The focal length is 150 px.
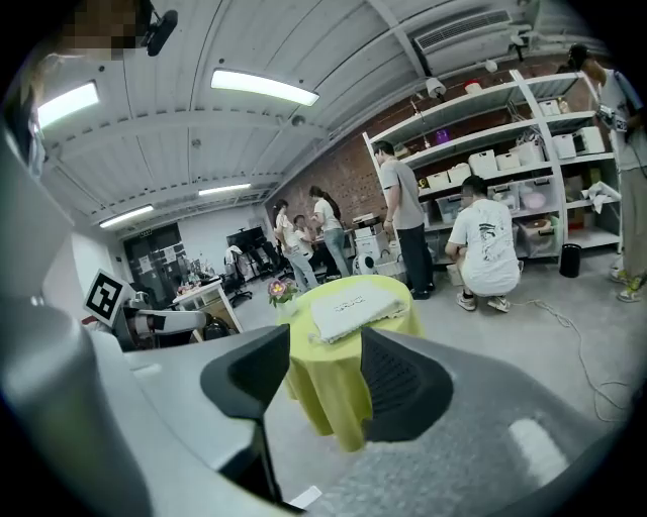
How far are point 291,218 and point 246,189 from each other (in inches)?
61.51

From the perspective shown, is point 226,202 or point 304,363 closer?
point 304,363

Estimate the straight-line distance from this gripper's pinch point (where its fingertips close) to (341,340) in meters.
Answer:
0.29

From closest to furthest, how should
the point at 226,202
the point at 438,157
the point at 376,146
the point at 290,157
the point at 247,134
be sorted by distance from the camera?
1. the point at 376,146
2. the point at 438,157
3. the point at 247,134
4. the point at 290,157
5. the point at 226,202

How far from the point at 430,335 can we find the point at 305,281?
1.74 meters

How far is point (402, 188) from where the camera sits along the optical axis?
1.10 m

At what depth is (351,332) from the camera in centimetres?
35.9

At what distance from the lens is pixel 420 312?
1.16 m

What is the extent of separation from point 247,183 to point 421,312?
3.85 metres

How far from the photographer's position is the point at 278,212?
75.62 inches

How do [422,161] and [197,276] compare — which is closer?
[422,161]

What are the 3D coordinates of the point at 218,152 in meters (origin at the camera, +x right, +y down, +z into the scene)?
(-1.828, -1.749, 2.079)

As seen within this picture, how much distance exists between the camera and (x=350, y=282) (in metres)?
0.69

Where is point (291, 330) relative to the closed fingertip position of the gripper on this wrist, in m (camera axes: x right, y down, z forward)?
(-0.096, 0.199, 0.349)

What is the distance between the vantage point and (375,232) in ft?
7.23

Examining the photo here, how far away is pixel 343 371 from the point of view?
0.30m

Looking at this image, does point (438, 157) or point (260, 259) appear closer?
point (438, 157)

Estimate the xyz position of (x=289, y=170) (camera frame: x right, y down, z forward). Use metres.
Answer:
(-0.895, -2.193, 3.711)

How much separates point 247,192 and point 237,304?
3012 mm

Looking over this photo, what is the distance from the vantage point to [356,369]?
0.29 metres

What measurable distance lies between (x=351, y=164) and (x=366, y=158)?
0.32 m

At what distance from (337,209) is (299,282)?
1187 millimetres

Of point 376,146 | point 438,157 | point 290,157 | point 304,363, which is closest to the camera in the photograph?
point 304,363

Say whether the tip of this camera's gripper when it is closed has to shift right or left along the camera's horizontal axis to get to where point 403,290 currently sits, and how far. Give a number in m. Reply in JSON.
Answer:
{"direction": "right", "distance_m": 0.271}

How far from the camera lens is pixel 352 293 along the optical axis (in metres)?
0.55

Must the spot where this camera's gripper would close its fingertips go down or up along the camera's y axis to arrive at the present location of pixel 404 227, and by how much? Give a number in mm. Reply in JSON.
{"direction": "up", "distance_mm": 263}

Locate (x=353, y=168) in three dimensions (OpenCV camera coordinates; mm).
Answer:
(540, -1532, 2528)
